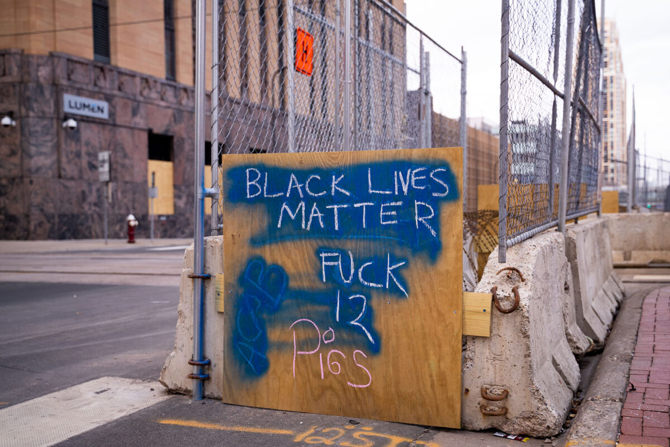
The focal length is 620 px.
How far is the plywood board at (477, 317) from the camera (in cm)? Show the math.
Edge pixels: (477, 292), (477, 336)
Actual span: about 23.6 cm
Span in pixels = 336 - 292 = 44 px
Distance from the camera = focal length * actual span / span in pixels = 620 * 23.6 / 44 = 332.5 cm
